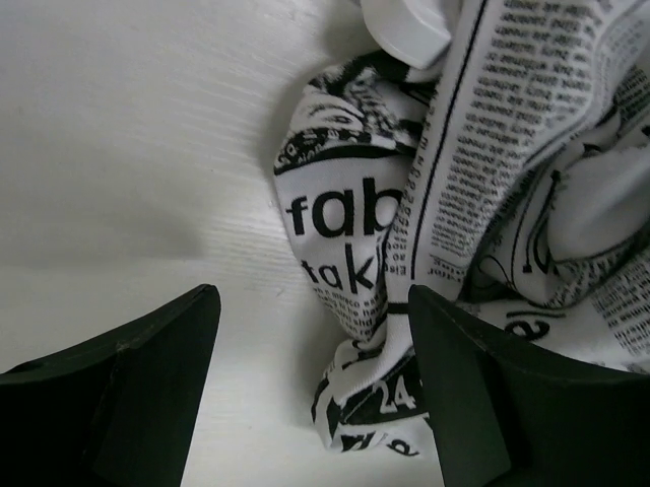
Depth-wise, point <397, 221> exceeds point <47, 179> by 3.0 centimeters.
The direct distance between point <436, 71> and point <397, 221> works out to 5.6 centimeters.
In this photo, of point <547, 290> and point <239, 446>, the more distant one is point <239, 446>.
Point <538, 282> is at a depth of 14.9 centimeters.
Point <436, 71> is at a depth of 13.1 centimeters.
The photo places point <109, 67> at a depth of 12.0 centimeters.
